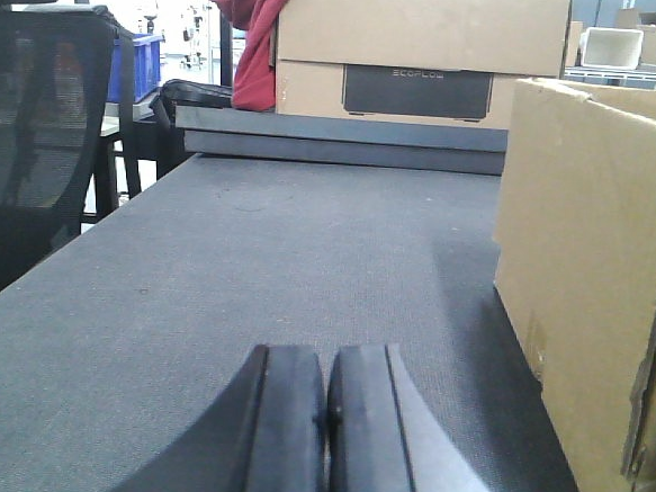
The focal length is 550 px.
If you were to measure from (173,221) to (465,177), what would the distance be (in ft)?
1.636

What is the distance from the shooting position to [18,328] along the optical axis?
43.2 centimetres

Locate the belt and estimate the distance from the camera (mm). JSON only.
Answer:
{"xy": [253, 258], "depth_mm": 582}

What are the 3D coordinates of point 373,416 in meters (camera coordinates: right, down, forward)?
(0.007, 0.025, 0.083)

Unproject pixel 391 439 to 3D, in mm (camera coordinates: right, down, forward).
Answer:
(9, 27, 79)

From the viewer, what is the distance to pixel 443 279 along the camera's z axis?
560mm

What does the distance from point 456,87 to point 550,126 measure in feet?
2.000

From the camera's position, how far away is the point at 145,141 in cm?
137.9

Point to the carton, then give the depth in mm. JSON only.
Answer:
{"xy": [590, 280], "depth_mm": 297}

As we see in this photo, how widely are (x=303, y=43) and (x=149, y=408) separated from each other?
0.721 m

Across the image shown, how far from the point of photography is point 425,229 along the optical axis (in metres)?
0.694

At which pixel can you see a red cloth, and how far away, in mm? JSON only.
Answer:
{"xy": [258, 26], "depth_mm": 918}

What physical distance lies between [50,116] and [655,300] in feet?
3.379

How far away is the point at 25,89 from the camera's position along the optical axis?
983 mm

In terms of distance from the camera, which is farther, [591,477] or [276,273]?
[276,273]

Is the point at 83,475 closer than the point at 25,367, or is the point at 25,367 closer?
the point at 83,475

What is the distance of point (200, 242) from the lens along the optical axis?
0.615m

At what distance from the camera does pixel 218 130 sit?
0.955 metres

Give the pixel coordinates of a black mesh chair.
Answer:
[27, 144]

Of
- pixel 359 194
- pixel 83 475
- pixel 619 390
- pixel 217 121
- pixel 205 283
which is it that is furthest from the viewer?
pixel 217 121

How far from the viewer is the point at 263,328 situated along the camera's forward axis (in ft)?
1.480
